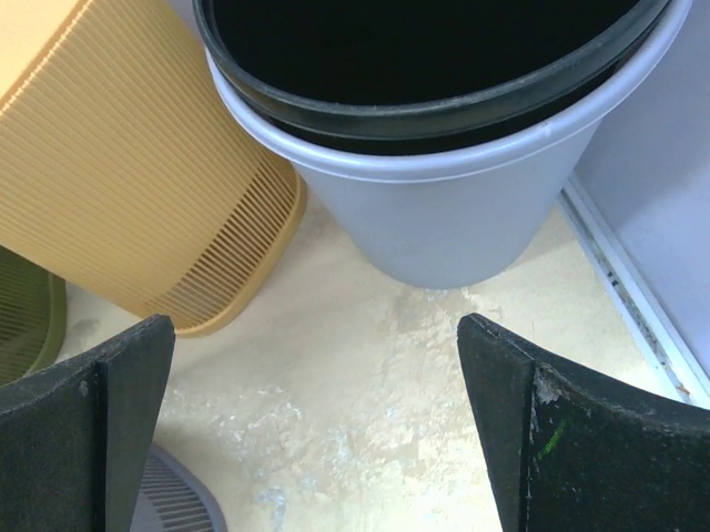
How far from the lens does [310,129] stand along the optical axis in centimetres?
21.7

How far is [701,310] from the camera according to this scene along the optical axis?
417mm

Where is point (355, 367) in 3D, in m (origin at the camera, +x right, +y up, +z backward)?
(0.000, -0.097, -0.459)

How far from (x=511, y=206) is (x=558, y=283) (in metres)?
0.181

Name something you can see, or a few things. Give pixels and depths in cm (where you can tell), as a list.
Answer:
- bin (438,188)
- yellow container (62,166): 27.6 cm

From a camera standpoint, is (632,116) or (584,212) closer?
(632,116)

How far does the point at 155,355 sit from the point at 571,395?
103 mm

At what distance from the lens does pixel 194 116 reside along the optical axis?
340 mm

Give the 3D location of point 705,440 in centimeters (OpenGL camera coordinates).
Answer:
(4.0, -2.0, -5.7)

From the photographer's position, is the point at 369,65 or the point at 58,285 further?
the point at 58,285

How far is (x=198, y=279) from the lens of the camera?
43.2 cm

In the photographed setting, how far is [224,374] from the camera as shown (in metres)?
0.481

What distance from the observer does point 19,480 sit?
0.225 ft

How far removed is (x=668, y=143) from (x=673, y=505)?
40.2 cm

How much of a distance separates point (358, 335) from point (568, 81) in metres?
0.318

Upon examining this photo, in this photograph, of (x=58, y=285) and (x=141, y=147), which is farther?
(x=58, y=285)

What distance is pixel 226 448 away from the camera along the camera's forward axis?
0.454m

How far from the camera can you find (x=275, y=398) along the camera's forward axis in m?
0.463
